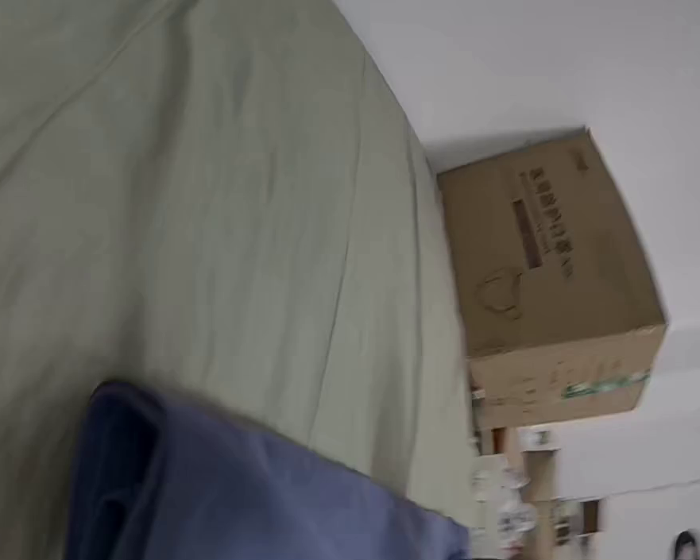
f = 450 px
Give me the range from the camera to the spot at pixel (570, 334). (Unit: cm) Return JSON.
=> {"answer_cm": 95.2}
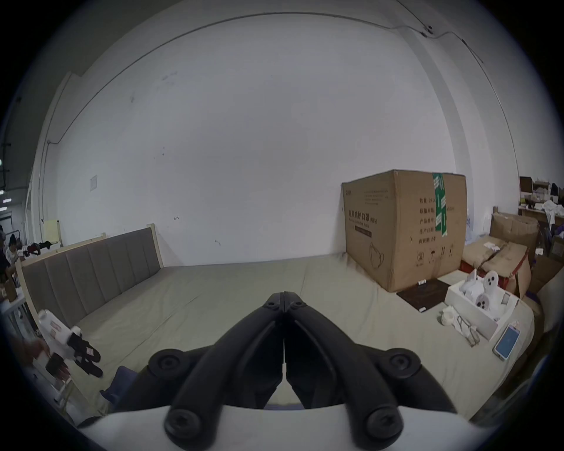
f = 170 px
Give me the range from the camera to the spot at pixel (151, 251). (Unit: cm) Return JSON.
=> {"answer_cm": 106.4}
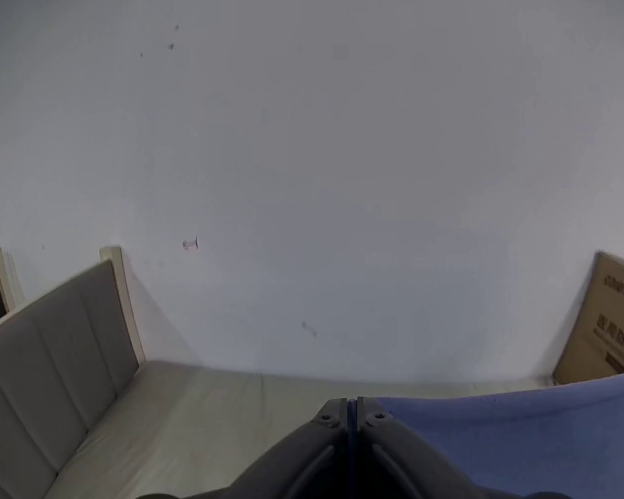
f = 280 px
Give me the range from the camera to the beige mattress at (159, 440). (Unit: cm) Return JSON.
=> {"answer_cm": 52.4}
